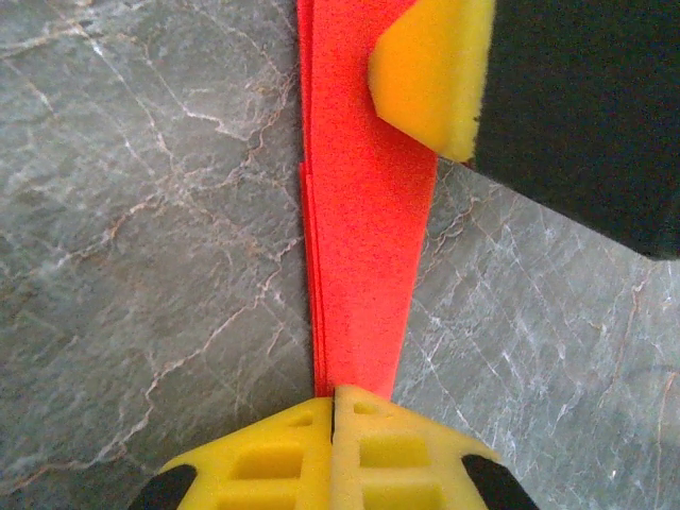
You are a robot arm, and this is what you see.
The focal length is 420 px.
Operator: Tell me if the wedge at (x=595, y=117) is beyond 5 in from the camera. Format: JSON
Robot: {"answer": false}
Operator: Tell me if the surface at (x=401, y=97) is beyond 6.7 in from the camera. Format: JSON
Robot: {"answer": false}
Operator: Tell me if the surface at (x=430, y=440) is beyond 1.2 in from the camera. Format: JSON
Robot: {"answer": true}
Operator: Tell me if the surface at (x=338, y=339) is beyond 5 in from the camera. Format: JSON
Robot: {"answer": false}
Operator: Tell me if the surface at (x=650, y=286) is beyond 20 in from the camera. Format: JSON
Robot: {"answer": false}
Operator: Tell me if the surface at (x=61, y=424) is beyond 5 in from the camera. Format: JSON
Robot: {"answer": false}
